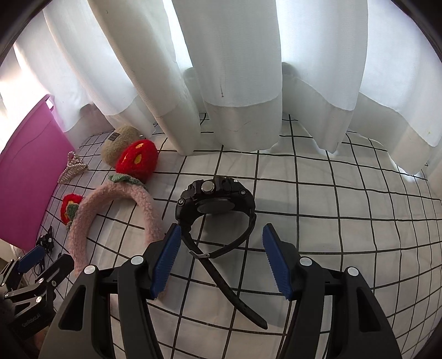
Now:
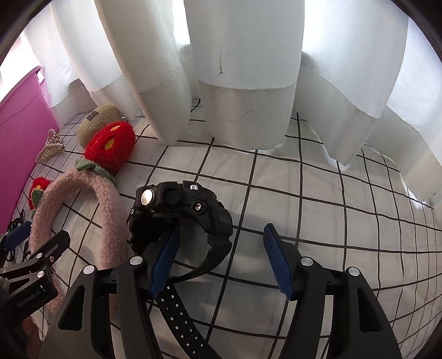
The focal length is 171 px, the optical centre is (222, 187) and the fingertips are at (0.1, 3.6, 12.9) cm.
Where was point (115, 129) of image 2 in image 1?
[140, 146]
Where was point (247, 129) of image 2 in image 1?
[247, 135]
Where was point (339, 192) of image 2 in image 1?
[329, 175]
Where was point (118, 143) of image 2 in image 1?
[146, 157]
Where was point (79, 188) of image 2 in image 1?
[112, 199]
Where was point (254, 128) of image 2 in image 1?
[253, 134]
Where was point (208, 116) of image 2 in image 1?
[216, 129]
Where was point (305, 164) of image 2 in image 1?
[299, 157]
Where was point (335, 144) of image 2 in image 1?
[321, 137]
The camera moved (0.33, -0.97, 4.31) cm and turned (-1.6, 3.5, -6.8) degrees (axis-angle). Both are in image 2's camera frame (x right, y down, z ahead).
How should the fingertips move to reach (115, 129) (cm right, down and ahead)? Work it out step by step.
Same point in image 1: (140, 146)
Lens distortion: too large to triangulate
Depth ~ 14.9 cm
Right of the camera ~ -11.6 cm
Down from the camera ~ -6.3 cm
Offset = (right, down, depth) - fingertips = (-11.6, -6.3, 14.9) - (0.1, 3.6, 12.9) = (-11.7, -9.9, 2.0) cm
Is that point where the fingertips would close? no
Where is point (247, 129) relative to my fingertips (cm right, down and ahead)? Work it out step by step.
Same point in image 1: (247, 135)
Lens distortion: small
Without the rotation = (247, 135) rotated by (1.6, -3.5, 6.8) degrees = (243, 133)
Shift in x = 243 - 247 = -4 px, too small to triangulate
Depth ~ 14.2 cm
Right of the camera ~ 2.1 cm
Down from the camera ~ -5.1 cm
Offset = (right, down, depth) - fingertips = (2.1, -5.1, 14.2) - (0.1, 3.6, 12.9) = (2.0, -8.7, 1.3) cm
Is that point where the fingertips would close? no
